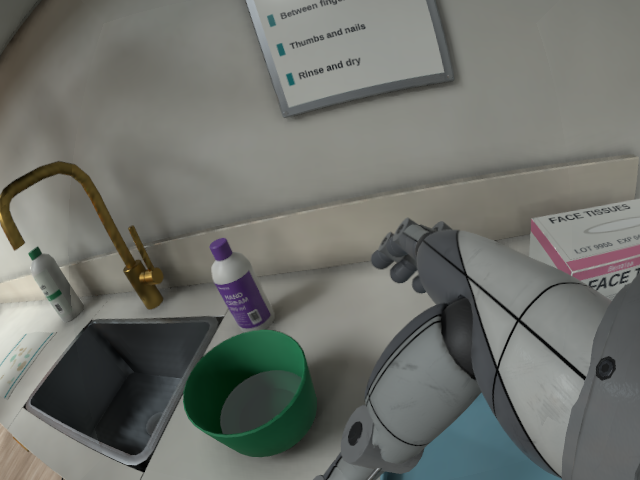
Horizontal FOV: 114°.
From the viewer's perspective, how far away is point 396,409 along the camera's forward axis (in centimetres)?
8.0

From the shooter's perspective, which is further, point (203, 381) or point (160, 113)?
point (160, 113)

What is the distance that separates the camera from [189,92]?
0.402 meters

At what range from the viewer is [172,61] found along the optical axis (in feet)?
1.246

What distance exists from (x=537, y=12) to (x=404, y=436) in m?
0.466

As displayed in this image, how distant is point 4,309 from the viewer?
851 mm

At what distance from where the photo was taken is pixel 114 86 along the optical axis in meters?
0.408

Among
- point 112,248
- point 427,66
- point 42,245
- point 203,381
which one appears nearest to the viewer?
point 203,381

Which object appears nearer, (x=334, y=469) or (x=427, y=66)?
(x=334, y=469)

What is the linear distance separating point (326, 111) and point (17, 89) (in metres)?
0.698

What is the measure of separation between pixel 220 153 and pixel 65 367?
525mm

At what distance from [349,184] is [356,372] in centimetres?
25.0

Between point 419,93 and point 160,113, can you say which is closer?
point 419,93

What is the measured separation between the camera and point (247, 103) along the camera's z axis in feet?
1.317

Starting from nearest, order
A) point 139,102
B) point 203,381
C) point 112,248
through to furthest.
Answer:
point 203,381
point 139,102
point 112,248

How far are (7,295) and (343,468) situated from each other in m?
1.523

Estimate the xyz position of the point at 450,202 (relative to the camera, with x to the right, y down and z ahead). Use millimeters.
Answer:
(177, -51, 407)

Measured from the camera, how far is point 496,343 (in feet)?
0.199

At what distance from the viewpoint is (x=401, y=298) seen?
387 mm

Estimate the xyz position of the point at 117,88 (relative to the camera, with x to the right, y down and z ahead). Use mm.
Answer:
(-330, -247, 409)

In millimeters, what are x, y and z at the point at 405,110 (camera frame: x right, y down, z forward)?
(108, -164, 374)

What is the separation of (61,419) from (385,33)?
837 mm

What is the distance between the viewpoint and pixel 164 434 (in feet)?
0.935
